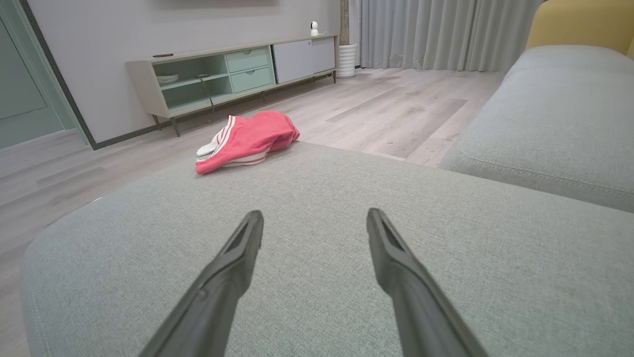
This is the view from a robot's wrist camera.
Operator: What distance is there between the spot at pixel (x=69, y=256) and the spot at pixel (x=45, y=278) in cm? Return JSON.
Robot: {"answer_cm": 3.3}
Operator: At what distance from the camera does the spot at pixel (x=69, y=256) appear in cm? Return JSON.
Robot: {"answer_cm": 29.7}
Operator: How far away does the spot at pixel (x=379, y=60) sit from the point where this was shot in cm? Return JSON.
Robot: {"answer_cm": 387.1}
Operator: which is deeper the spot at pixel (x=564, y=343) or the spot at pixel (x=331, y=225)
Return JSON.
Robot: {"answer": "spot at pixel (x=331, y=225)"}
